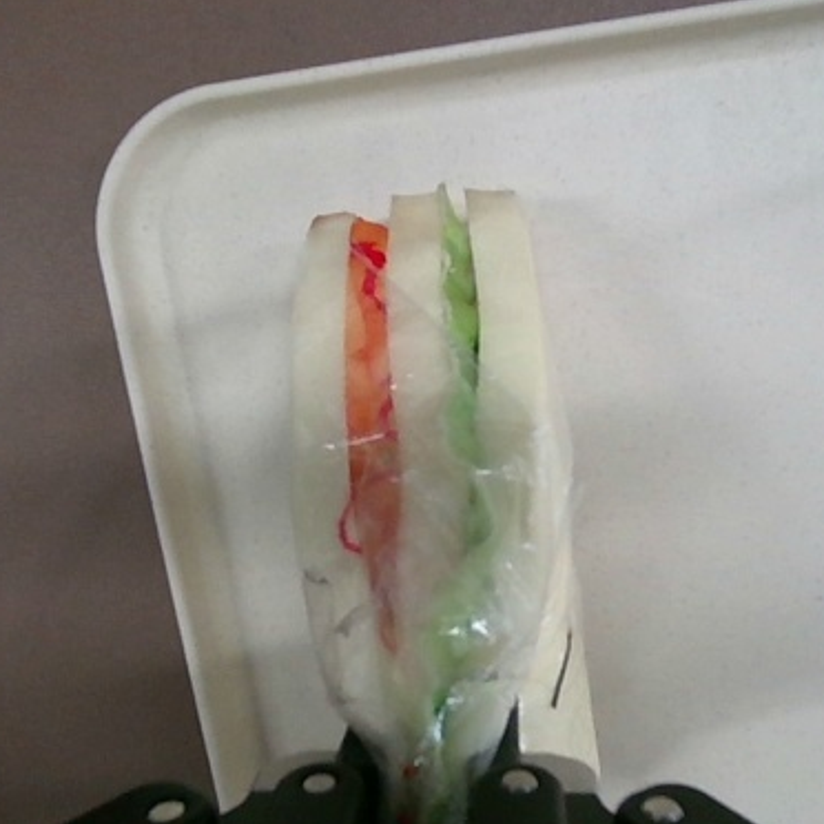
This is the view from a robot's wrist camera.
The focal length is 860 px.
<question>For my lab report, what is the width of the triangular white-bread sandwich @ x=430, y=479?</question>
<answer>4.3 cm.</answer>
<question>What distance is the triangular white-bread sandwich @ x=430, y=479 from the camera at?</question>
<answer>12.9 cm.</answer>
